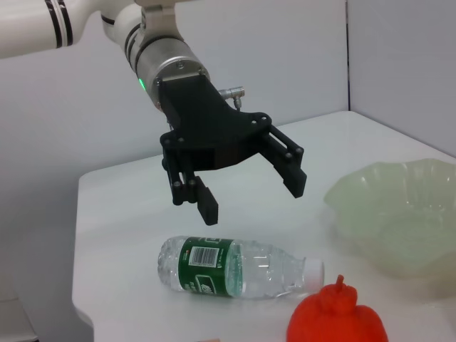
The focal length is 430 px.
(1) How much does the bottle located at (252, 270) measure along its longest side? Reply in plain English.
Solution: Lengthwise, the bottle located at (252, 270) comes in at around 17.9 cm.
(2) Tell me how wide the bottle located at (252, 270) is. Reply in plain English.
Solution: Edge to edge, the bottle located at (252, 270) spans 5.9 cm.
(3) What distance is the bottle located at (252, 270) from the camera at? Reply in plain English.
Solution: The camera sees the bottle located at (252, 270) at a depth of 45.2 cm.
